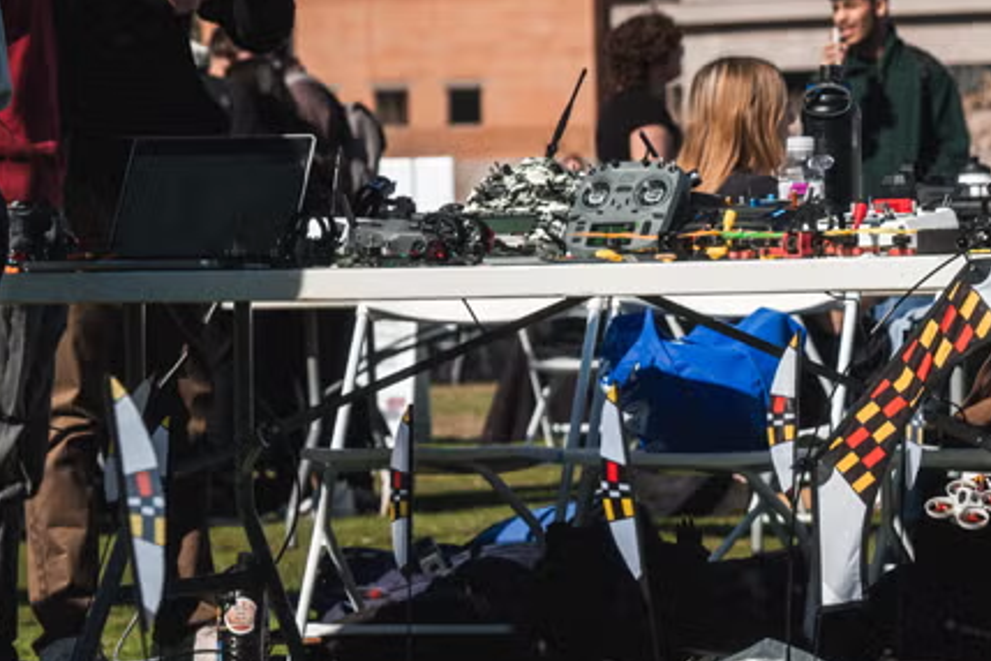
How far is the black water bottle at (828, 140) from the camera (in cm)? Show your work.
Opposite edges: (831, 73), (839, 215)
Actual size ≈ 27.9 cm
Size in pixels = √((839 − 831)² + (215 − 73)²) = 142 px
Focal length ≈ 2840 px
Distance = focal length × actual size ÷ size in pixels = 2840 × 27.9 ÷ 142 = 558.0 cm
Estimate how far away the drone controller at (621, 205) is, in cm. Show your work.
Opposite edges: (572, 205), (686, 205)
Actual size ≈ 21.1 cm
Size in pixels = 686 − 572 = 114 px
Distance = focal length × actual size ÷ size in pixels = 2840 × 21.1 ÷ 114 = 525.6 cm
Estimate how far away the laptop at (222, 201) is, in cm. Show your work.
Opposite edges: (116, 203), (304, 201)
Actual size ≈ 35.0 cm
Size in pixels = √((304 − 116)² + (203 − 201)²) = 188 px
Distance = focal length × actual size ÷ size in pixels = 2840 × 35.0 ÷ 188 = 528.7 cm
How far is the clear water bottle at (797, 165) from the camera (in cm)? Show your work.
Opposite edges: (795, 133), (795, 205)
Actual size ≈ 14.0 cm
Size in pixels = 205 − 133 = 72 px
Distance = focal length × actual size ÷ size in pixels = 2840 × 14.0 ÷ 72 = 552.2 cm
